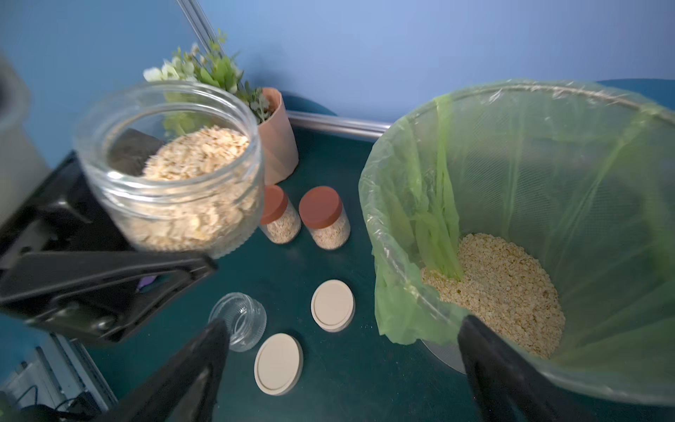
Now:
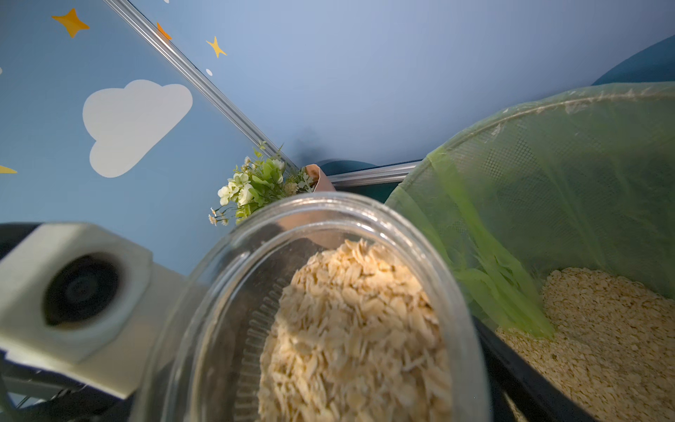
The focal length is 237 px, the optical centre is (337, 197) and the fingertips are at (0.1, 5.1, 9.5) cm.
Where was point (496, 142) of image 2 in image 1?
[489, 107]
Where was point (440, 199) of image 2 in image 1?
[427, 144]
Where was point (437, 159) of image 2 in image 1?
[443, 104]
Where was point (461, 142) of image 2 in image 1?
[465, 96]
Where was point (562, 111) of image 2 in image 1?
[549, 95]
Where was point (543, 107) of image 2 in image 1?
[537, 87]
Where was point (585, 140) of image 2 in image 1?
[550, 125]
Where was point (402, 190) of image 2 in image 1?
[406, 122]
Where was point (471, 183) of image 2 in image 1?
[455, 138]
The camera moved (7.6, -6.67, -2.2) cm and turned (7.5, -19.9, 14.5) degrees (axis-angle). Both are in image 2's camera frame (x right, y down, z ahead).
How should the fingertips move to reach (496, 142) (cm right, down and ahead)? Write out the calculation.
Match in image 1: (489, 107)
Lens distortion: small
With the camera's turn undone = (489, 107) rotated by (-7.5, 19.9, -14.5) degrees = (592, 62)
Disparity in x = 592 - 496 = 96 px
Pixels from centre = 592 - 337 = 255 px
Depth = (focal length × move right - pixels from centre × move ahead) / disparity = (237 × 7.6 - 255 × (-2.2)) / 96 = (1801.2 - (-561)) / 96 = 2362.2 / 96 = 24.6 cm
Right of the camera ≈ 16.5 cm
Down from the camera ≈ -5.3 cm
Offset = (right, down, depth) - fingertips = (16.5, -5.3, 24.6) - (0.1, 5.1, 9.5) = (16.4, -10.4, 15.1) cm
Between the fingers? no
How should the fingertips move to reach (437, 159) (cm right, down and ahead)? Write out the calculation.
Match in image 1: (443, 104)
Lens distortion: small
With the camera's turn undone = (443, 104) rotated by (-7.5, 19.9, -14.5) degrees = (523, 83)
Disparity in x = 523 - 437 = 86 px
Pixels from centre = 523 - 337 = 186 px
Depth = (focal length × move right - pixels from centre × move ahead) / disparity = (237 × 7.6 - 186 × (-2.2)) / 86 = (1801.2 - (-409.2)) / 86 = 2210.4 / 86 = 25.7 cm
Right of the camera ≈ 10.8 cm
Down from the camera ≈ -3.8 cm
Offset = (right, down, depth) - fingertips = (10.8, -3.8, 25.7) - (0.1, 5.1, 9.5) = (10.7, -8.9, 16.2) cm
Between the fingers? no
